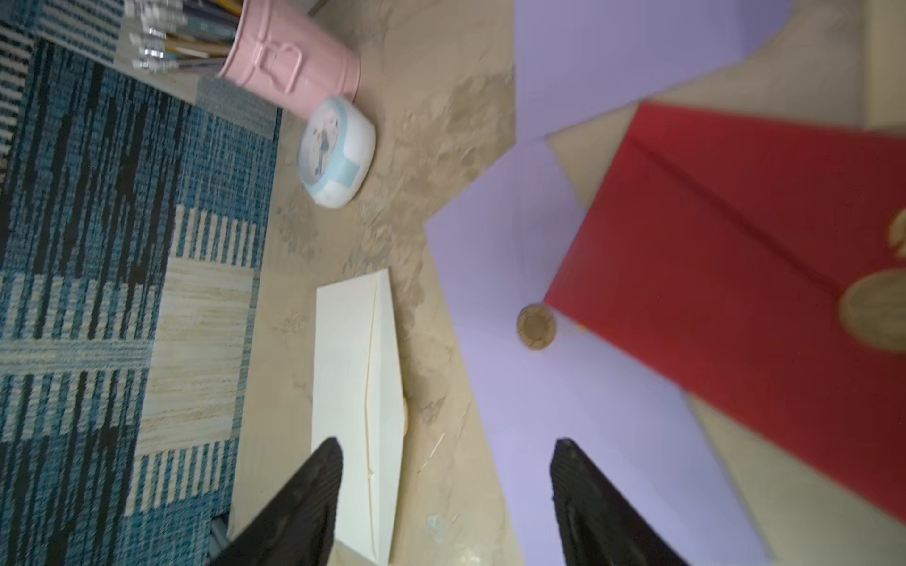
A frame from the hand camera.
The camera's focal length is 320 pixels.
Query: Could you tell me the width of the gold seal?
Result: 23 millimetres
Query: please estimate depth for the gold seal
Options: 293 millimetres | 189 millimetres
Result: 189 millimetres
